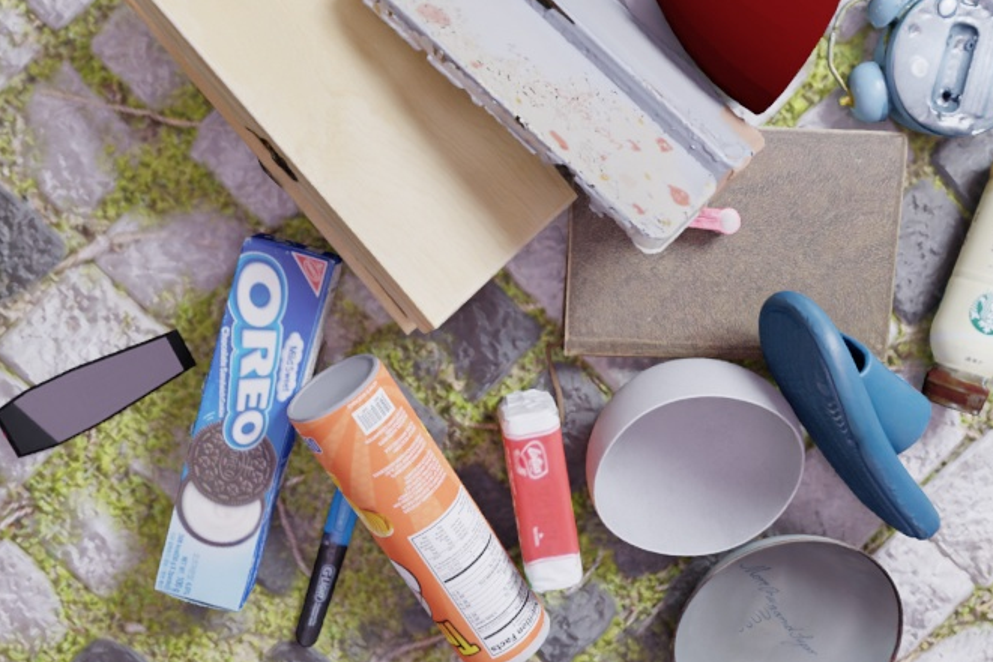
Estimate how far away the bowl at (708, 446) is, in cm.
86.1
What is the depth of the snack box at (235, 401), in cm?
84.3
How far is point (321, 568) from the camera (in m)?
0.88
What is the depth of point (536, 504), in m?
0.84
